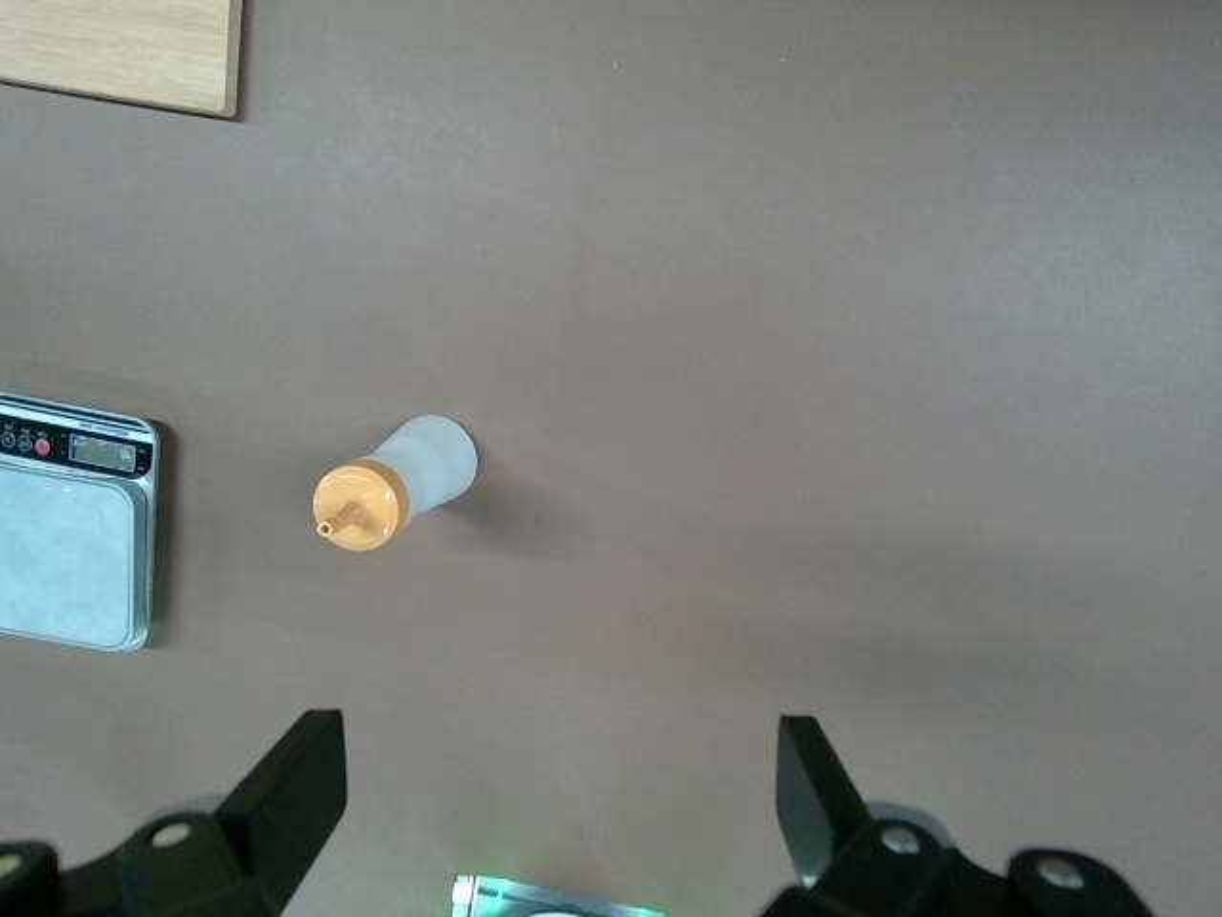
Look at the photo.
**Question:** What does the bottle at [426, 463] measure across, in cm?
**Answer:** I'd put it at 4.8 centimeters.

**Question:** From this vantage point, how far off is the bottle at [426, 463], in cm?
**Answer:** About 49.7 centimeters from the camera.

